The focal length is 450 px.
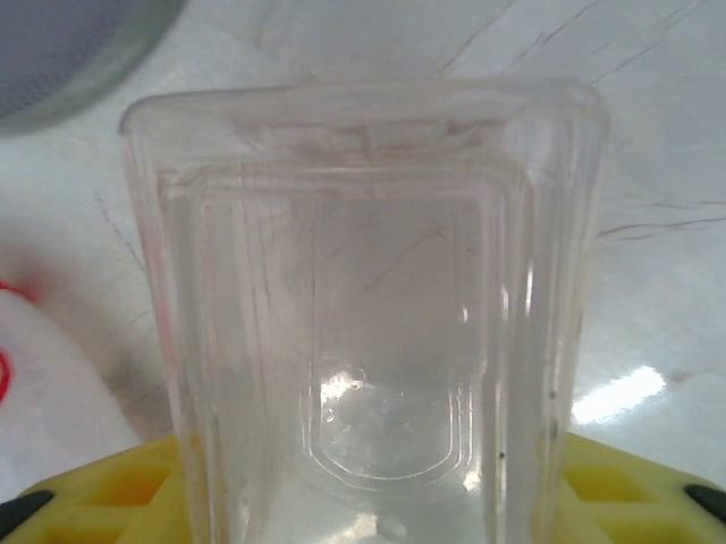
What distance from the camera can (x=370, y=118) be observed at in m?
0.14

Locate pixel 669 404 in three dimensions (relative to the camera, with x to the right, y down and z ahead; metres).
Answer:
(0.092, 0.039, 0.130)

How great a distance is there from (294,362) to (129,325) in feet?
0.23

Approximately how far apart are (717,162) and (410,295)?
0.09m

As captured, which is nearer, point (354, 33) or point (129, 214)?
point (354, 33)

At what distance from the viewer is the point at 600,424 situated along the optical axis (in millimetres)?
135

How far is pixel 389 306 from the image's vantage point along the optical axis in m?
0.14

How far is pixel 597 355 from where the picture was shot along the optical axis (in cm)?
13.3

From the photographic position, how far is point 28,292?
0.582 feet

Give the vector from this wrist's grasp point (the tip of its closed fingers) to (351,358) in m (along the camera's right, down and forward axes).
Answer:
(-0.004, -0.007, 0.054)

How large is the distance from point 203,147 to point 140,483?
0.368ft

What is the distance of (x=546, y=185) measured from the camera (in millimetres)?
133

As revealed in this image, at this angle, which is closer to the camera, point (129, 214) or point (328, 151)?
point (328, 151)

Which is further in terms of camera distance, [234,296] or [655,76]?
[234,296]

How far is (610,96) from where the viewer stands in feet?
0.41

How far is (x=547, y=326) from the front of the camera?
0.449 feet

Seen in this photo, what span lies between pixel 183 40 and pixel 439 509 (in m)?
0.18

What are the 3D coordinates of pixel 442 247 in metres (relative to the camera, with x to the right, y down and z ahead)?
(0.027, -0.008, 0.139)

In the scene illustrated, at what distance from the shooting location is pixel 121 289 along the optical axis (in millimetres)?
168

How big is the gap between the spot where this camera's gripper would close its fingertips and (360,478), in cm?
6.8

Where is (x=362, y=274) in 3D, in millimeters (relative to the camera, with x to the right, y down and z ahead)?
(2, 0, 143)

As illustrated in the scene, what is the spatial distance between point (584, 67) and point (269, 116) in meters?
0.10

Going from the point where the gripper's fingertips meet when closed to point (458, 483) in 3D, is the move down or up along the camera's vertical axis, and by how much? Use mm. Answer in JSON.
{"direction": "down", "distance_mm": 34}

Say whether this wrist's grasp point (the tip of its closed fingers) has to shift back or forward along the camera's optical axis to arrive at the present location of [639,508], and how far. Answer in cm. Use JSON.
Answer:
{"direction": "back", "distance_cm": 3.5}

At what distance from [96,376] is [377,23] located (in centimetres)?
15.2
